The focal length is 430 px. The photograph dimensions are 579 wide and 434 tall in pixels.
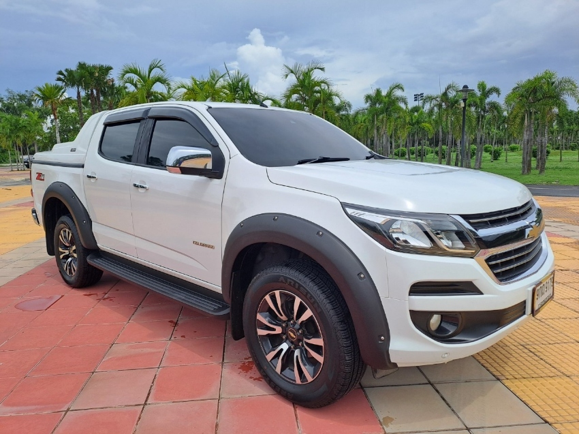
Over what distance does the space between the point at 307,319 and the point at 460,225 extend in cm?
91

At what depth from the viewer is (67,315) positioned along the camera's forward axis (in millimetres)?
4000

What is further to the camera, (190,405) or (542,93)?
(542,93)

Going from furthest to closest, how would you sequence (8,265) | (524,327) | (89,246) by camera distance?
1. (8,265)
2. (89,246)
3. (524,327)

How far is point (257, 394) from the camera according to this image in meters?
2.61

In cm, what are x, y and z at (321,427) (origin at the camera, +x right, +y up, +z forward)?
(17, -111, 229)

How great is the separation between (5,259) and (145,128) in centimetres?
428

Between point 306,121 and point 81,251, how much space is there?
102 inches

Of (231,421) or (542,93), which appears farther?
(542,93)

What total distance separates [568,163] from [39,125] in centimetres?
6548

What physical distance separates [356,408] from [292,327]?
60cm

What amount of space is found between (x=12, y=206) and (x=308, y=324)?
48.3ft

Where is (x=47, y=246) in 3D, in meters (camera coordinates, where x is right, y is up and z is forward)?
(-2.78, -0.34, 4.96)

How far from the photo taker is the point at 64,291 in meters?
4.68

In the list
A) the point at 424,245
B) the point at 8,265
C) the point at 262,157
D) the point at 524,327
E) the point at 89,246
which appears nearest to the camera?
the point at 424,245

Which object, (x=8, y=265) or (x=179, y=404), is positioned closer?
(x=179, y=404)

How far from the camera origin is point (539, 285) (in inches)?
93.0

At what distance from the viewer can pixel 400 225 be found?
2.01 meters

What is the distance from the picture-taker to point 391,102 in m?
41.3

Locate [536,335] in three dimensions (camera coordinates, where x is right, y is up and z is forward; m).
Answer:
(1.94, -0.93, 3.40)

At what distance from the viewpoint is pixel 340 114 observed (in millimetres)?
51469

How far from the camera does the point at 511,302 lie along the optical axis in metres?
2.14

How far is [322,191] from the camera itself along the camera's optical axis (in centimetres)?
226
